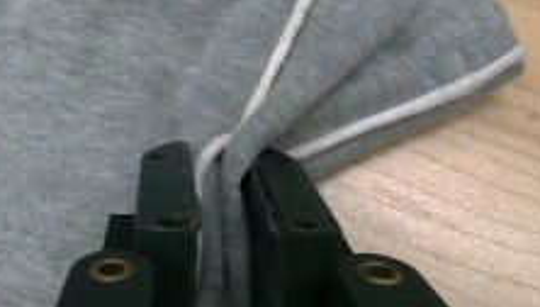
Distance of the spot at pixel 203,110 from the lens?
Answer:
4.2 inches.
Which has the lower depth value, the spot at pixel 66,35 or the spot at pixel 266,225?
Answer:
Going with the spot at pixel 266,225.
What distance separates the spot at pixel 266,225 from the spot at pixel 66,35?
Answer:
Around 2.7 inches.
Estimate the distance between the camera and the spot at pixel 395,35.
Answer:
About 4.4 inches.
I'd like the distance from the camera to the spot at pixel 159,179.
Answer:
About 3.4 inches from the camera.
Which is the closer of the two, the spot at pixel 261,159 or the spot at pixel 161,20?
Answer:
The closer one is the spot at pixel 261,159.
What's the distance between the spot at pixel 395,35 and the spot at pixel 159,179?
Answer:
Best guess: 2.2 inches.
